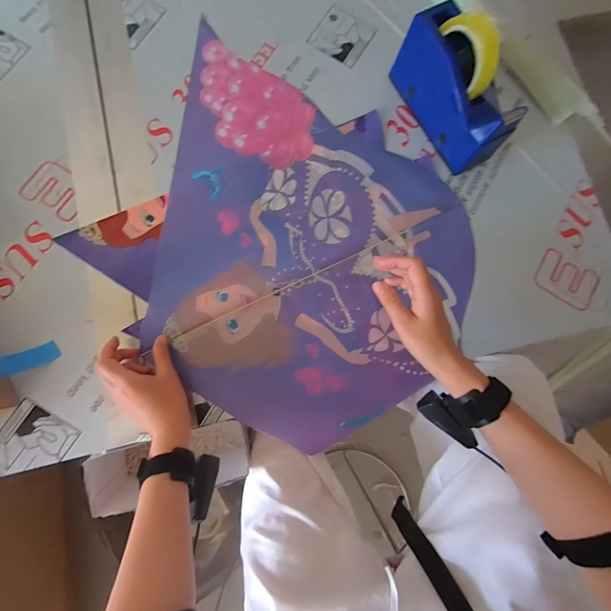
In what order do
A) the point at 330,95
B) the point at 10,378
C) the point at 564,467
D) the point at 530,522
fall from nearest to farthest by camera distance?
the point at 564,467 → the point at 530,522 → the point at 10,378 → the point at 330,95

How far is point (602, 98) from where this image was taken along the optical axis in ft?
4.423

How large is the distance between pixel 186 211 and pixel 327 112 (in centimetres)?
28.2

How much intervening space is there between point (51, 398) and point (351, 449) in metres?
0.720

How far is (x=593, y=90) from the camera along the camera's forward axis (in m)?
1.362

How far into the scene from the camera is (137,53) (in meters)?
0.475

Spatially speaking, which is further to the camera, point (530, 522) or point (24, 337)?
point (24, 337)

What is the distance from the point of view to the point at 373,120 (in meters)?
0.492

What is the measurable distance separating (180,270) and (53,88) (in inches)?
14.37

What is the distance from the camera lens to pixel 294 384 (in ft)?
1.363

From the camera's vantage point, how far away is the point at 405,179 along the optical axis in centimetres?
47.9

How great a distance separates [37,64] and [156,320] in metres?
0.463

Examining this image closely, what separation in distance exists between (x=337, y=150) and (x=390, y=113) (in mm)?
115

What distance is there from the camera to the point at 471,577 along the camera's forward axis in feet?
1.136

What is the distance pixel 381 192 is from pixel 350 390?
30.6cm

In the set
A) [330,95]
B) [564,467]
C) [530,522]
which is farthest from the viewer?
[330,95]

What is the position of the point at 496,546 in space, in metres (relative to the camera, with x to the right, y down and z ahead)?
(0.217, 0.274, 0.343)

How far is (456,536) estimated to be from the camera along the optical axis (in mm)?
373

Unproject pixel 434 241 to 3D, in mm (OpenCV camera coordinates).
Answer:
(197, -98, 464)

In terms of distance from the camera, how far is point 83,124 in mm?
449

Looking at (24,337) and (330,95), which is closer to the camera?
(24,337)

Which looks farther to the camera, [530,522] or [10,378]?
[10,378]

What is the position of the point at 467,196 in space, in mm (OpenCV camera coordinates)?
(260, -175, 488)
